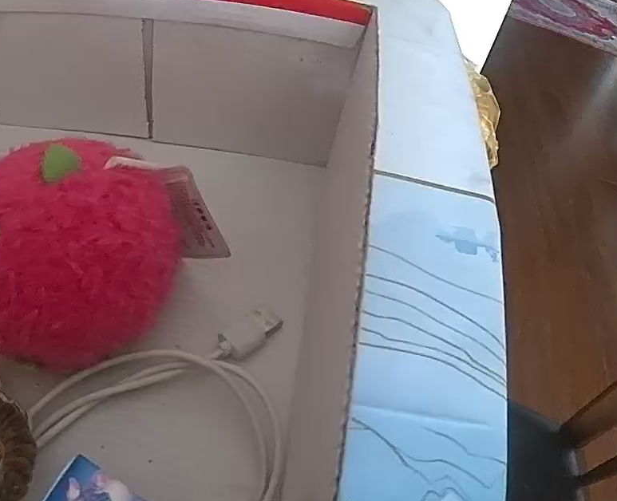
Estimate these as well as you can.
the camera and point [151, 480] more than 8.7 centimetres apart? Write 1 for yes and 0 for no.

1

ok so point [350, 475] and point [161, 361], which one is further away from the camera in this shot

point [161, 361]

Report the depth difference of point [160, 480] with respect to point [355, 483].

8.6 centimetres

distance from point [161, 361] to point [44, 46]?

17.6 centimetres

If I drew a straight line from point [9, 120] to point [160, 480], how long would it be?

23.2 centimetres

Work out how far point [44, 46] is from the camera's viewpoint.

27.1 centimetres

